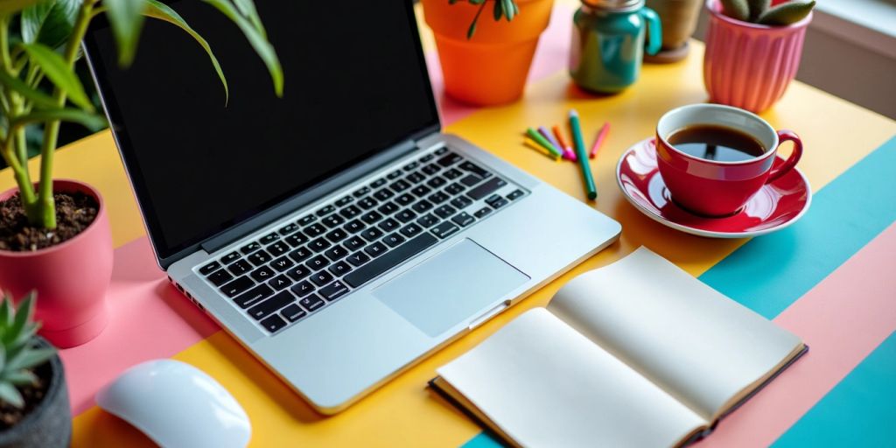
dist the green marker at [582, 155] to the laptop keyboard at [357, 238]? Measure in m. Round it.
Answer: 0.23m
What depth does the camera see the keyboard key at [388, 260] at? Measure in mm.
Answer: 962mm
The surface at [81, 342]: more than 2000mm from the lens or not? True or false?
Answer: false
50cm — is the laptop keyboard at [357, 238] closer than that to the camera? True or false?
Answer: false
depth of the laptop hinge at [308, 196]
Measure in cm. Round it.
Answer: 102cm
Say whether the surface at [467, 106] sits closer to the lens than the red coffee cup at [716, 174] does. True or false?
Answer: false
